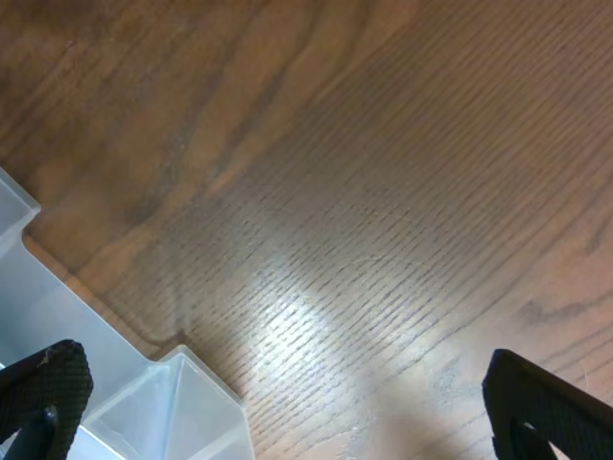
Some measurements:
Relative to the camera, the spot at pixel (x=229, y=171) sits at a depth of 20.4cm.
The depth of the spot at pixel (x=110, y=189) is 19.6cm.
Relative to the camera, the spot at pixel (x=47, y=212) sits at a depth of 19.3cm.
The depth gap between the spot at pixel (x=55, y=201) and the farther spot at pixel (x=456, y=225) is 4.4cm.
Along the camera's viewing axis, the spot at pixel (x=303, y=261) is 22.6cm out.
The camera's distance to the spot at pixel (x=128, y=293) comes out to 21.4cm.
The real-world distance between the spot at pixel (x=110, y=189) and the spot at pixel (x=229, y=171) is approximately 5.8cm.
